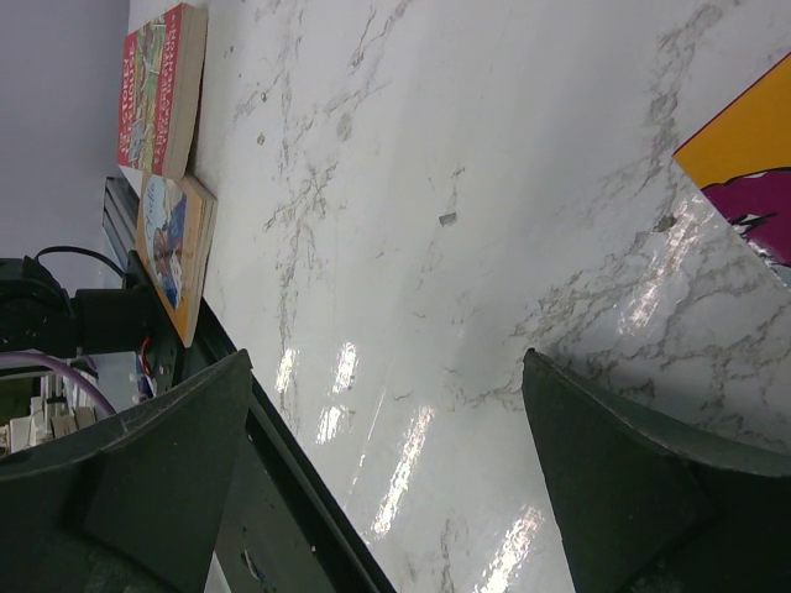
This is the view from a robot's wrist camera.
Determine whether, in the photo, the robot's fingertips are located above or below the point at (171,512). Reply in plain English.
In the photo, the robot's fingertips are above the point at (171,512).

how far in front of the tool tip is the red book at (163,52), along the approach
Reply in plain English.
Counting only the direction the gripper points, the red book at (163,52) is ahead of the jaw tips by 32.7cm.

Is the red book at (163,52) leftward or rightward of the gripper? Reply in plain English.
To bring the tool in line with the red book at (163,52), nudge it left.

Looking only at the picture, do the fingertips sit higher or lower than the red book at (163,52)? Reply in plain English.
The fingertips are lower in the picture.

